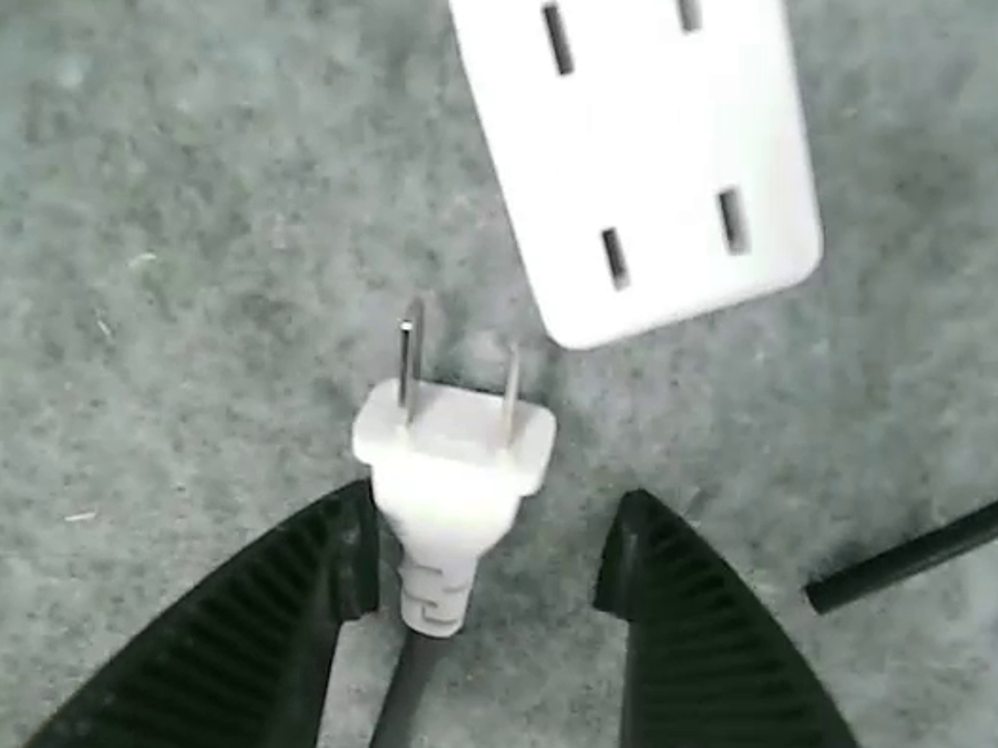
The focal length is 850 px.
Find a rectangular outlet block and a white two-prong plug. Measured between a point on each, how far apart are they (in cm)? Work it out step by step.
Rectangular outlet block: pixel (633, 112), depth ≈ 8.2 cm
White two-prong plug: pixel (453, 453), depth ≈ 10.6 cm
Offset across the image ≈ 3.9 cm
Depth offset = 10.6 - 8.2 = 2.4 cm
Total distance = √(offset across the image² + depth offset²) = √(3.9² + 2.4²) = 4.6 cm
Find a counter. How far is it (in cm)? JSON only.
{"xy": [57, 209], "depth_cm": 10.4}
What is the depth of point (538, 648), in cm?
13.5
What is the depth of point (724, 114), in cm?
8.3
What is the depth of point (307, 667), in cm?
9.5
